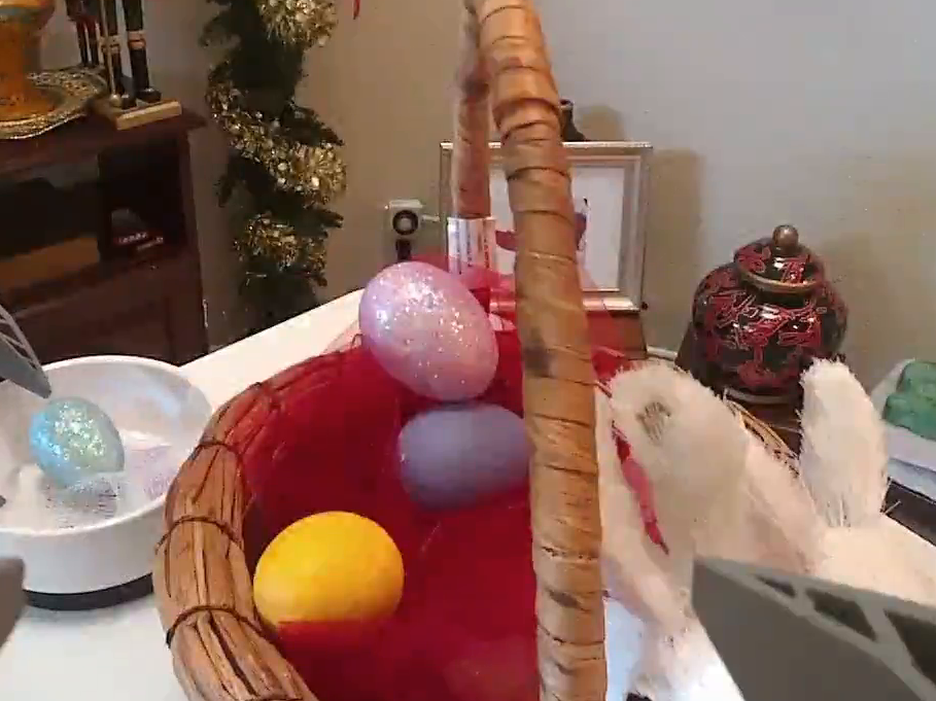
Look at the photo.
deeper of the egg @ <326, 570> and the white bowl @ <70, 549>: The white bowl
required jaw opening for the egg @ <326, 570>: 2 inches
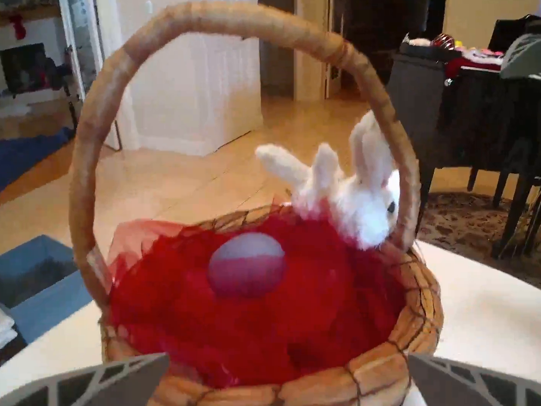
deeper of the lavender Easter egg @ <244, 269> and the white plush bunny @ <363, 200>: The white plush bunny
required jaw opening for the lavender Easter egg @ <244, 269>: 2 inches
